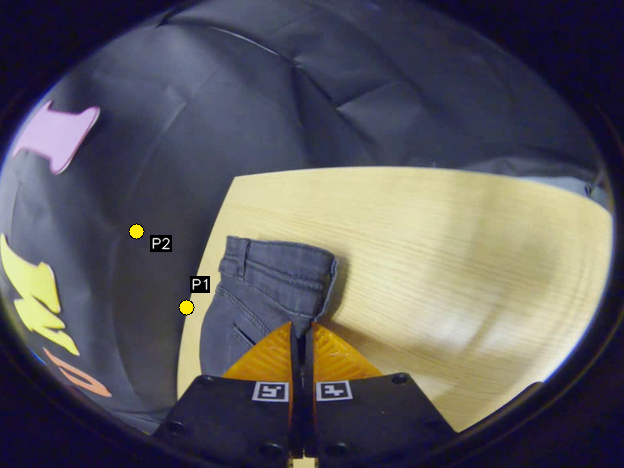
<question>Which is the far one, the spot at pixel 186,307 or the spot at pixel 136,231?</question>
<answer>the spot at pixel 186,307</answer>
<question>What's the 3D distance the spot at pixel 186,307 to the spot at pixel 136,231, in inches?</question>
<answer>8.8 inches</answer>
